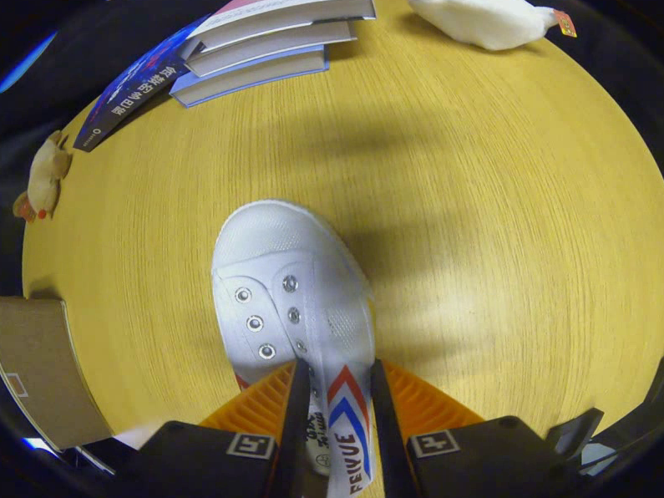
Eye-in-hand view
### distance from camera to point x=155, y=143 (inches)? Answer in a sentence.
Relative to the camera, point x=155, y=143 sits at a depth of 9.7 in.

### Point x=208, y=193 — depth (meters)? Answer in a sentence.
Point x=208, y=193 lies at roughly 0.214 m from the camera.

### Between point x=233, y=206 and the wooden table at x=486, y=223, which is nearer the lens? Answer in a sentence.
The wooden table at x=486, y=223 and point x=233, y=206 differ in depth, and the closer of them is the wooden table at x=486, y=223.

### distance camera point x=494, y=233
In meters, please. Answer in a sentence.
Point x=494, y=233 lies at roughly 0.159 m from the camera.

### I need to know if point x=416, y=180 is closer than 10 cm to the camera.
no

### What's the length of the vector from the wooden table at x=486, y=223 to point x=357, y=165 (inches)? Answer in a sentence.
Taking depth into account, the wooden table at x=486, y=223 and point x=357, y=165 are 4.0 in apart.

